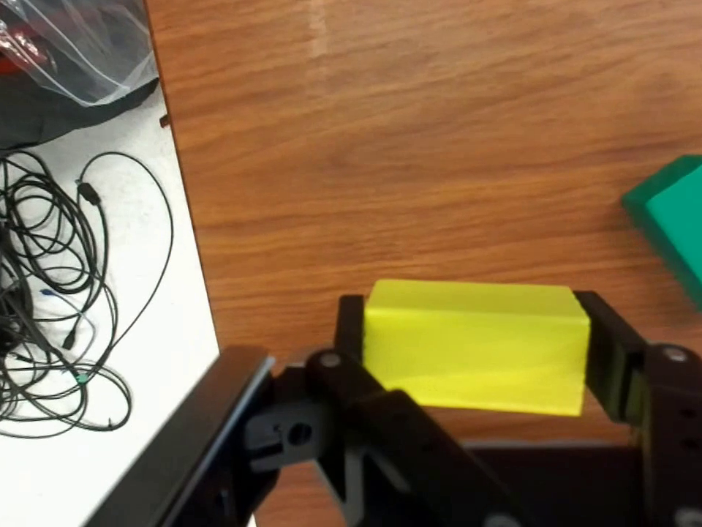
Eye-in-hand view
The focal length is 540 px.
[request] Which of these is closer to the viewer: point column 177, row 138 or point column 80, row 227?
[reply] point column 177, row 138
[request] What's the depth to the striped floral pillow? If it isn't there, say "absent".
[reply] absent
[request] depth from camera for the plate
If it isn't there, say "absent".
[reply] absent
